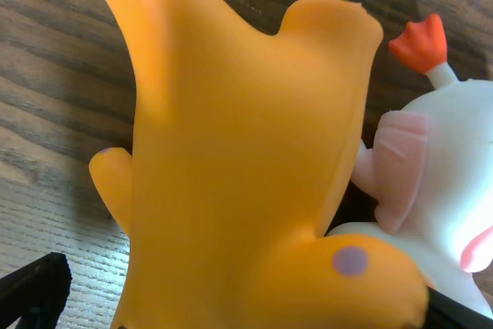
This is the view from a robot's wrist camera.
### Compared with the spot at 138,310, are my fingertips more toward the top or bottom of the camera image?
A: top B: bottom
A

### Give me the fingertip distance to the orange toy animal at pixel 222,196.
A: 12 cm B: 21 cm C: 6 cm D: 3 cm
D

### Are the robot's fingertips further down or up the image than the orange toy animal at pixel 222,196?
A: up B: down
B

